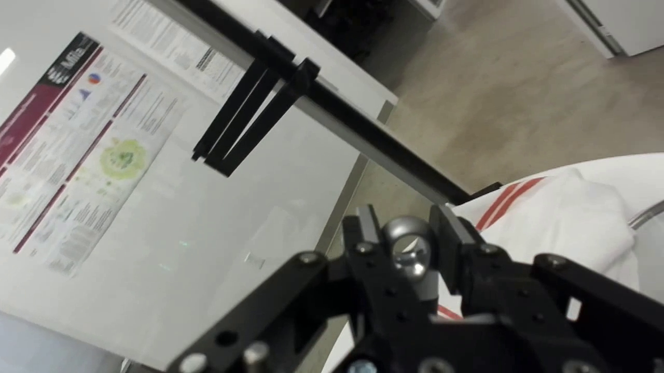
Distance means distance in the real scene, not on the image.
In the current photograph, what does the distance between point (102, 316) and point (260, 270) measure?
0.968 meters

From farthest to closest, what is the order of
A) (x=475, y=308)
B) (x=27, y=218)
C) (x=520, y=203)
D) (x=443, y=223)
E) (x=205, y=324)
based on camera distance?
(x=205, y=324) > (x=27, y=218) > (x=520, y=203) > (x=443, y=223) > (x=475, y=308)

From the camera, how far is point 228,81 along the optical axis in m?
2.622

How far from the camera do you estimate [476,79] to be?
2.484 metres

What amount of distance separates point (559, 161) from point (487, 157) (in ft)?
1.409

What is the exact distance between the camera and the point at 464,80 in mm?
2616

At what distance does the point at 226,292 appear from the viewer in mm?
2558

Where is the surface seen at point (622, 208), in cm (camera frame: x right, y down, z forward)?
(31.5, 2.4, 41.3)

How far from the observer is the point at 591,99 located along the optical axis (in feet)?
5.298

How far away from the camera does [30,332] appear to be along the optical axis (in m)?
2.068

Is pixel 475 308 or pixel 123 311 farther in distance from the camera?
pixel 123 311

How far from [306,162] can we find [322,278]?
2805 mm

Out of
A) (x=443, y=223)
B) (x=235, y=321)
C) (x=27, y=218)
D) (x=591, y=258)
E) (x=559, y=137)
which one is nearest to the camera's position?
(x=235, y=321)

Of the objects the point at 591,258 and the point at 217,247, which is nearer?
the point at 591,258

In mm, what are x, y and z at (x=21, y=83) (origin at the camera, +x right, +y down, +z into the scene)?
(-1689, -563, 2074)

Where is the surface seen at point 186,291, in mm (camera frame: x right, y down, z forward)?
(-925, 675, 2430)

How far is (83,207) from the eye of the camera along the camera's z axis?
2.182 meters

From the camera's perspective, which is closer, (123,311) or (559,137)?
(559,137)

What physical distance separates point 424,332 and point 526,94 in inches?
86.95

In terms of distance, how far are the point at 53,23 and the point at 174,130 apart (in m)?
0.852

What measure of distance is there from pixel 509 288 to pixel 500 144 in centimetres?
203.3

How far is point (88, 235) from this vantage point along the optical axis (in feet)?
7.187

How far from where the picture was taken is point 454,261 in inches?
5.55
